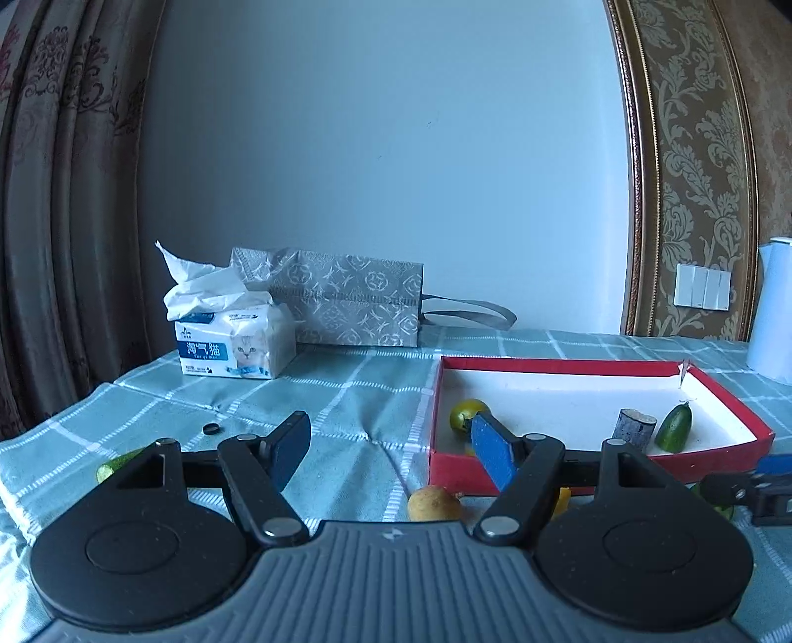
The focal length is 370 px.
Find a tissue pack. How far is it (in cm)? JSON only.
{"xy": [251, 342], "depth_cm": 39.3}
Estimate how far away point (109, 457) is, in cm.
23.2
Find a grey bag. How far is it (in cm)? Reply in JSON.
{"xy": [350, 300], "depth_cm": 51.5}
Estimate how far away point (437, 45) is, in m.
0.651
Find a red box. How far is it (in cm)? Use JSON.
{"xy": [570, 400], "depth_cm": 34.9}
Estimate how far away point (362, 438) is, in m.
0.294
